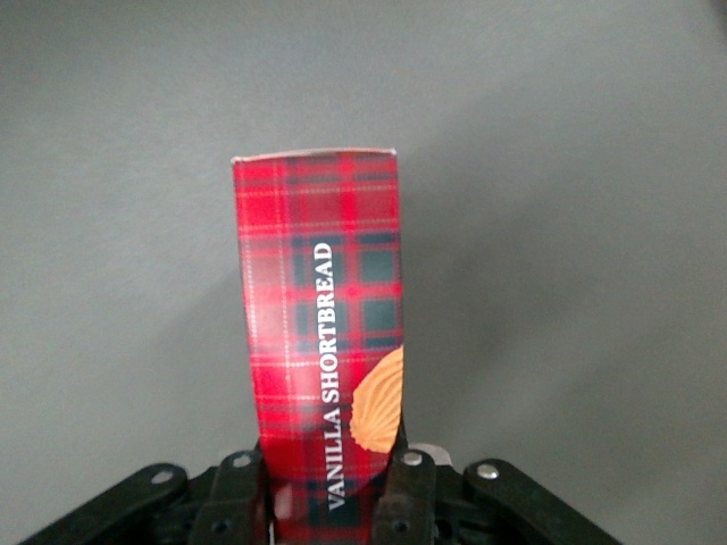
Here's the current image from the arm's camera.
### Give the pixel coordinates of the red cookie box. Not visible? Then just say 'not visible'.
<324, 342>

